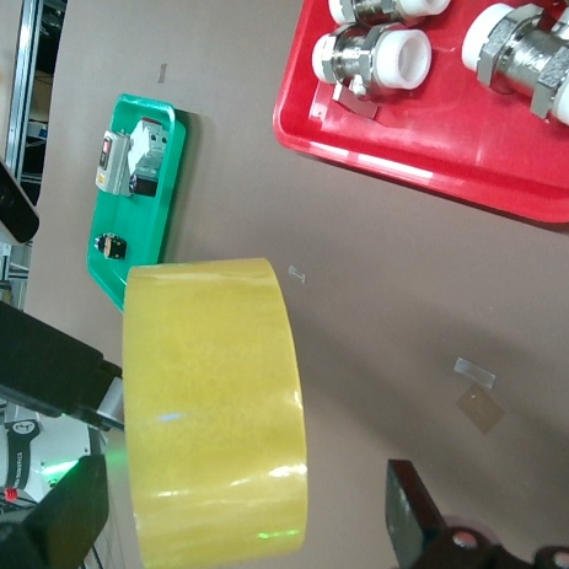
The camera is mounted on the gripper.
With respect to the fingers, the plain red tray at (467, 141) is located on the right.
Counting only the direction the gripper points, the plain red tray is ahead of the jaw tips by 201 millimeters.
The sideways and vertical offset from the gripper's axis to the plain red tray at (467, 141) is 148 millimeters to the right and 151 millimeters up.
